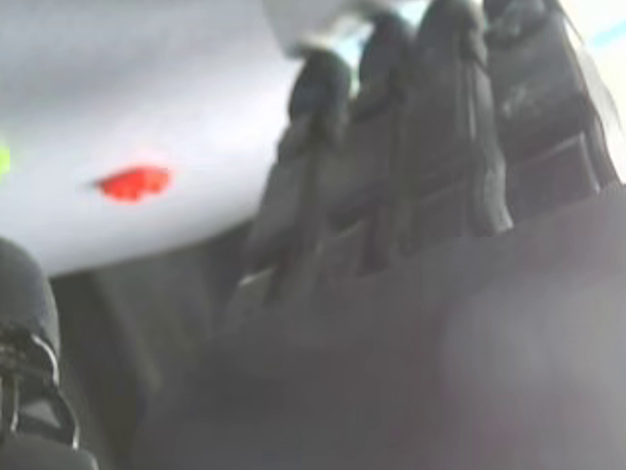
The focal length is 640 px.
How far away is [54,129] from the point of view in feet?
0.86

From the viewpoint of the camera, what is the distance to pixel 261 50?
25.1 cm

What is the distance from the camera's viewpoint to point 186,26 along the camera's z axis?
0.21 meters

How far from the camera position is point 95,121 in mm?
270

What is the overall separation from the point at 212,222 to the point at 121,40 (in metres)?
0.45

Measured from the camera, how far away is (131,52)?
0.704 ft

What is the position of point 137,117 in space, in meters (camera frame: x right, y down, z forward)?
(-0.079, -0.052, 0.281)

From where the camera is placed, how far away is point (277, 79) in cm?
29.3

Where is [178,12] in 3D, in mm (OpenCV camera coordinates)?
(-43, -71, 197)

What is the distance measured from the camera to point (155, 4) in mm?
188

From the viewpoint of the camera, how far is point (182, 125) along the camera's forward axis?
0.32m

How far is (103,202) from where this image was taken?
0.42m

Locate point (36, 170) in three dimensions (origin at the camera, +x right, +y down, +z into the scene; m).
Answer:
(-0.135, -0.031, 0.309)
